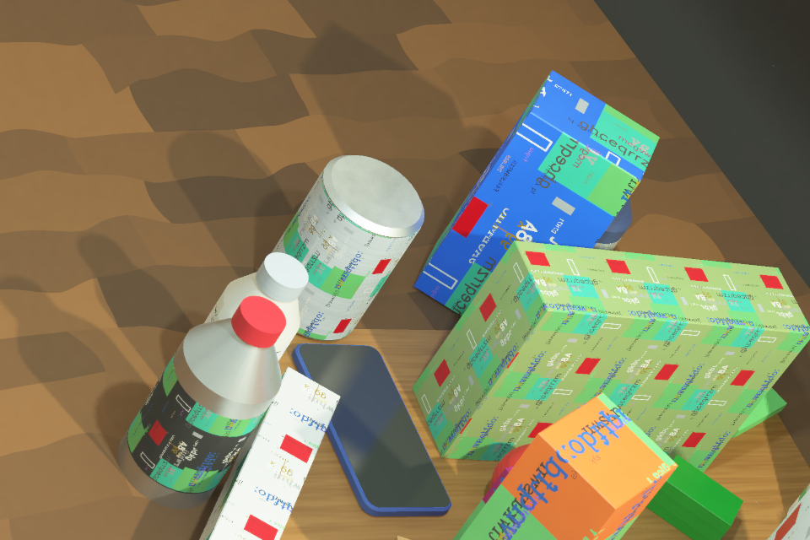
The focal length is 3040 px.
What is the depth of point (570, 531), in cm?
175.0
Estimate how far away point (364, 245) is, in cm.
196.8
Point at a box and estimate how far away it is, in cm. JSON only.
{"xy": [614, 342], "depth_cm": 196.8}
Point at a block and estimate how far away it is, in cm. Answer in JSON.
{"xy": [695, 503], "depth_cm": 205.2}
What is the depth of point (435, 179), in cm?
222.6
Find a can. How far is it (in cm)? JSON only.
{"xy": [349, 241], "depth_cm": 196.7}
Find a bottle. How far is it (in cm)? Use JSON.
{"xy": [204, 407], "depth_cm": 180.3}
